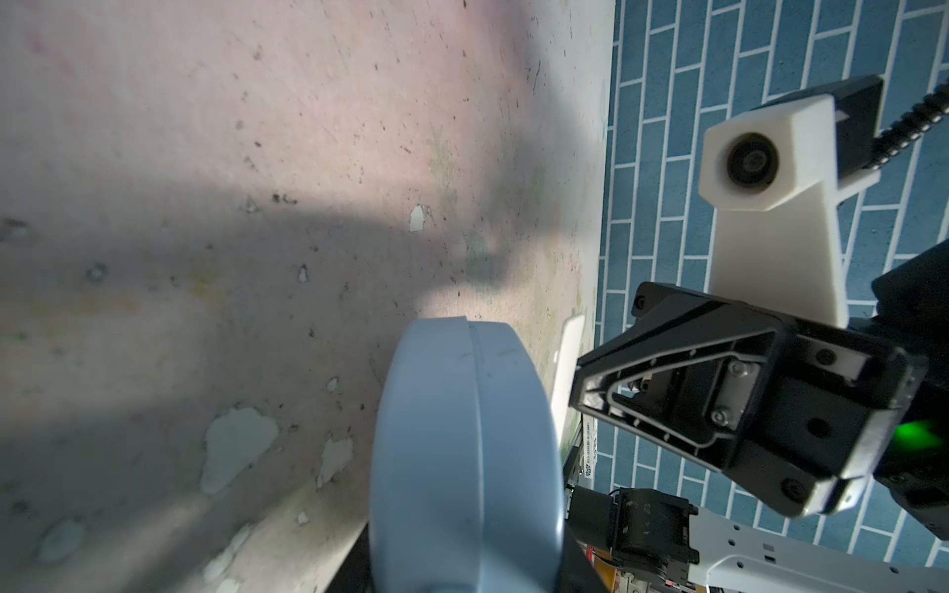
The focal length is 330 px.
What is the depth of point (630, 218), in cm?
61.0
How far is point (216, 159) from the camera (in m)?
0.08
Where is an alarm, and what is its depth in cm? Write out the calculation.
Position in the image: (463, 462)
Endpoints: (372, 455), (558, 455)
Size in pixels = 558 - 372 = 186 px
True size ≈ 4.1 cm
Depth = focal length × true size / size in pixels = 330 × 4.1 / 186 = 7.3 cm
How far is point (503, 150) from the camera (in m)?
0.20
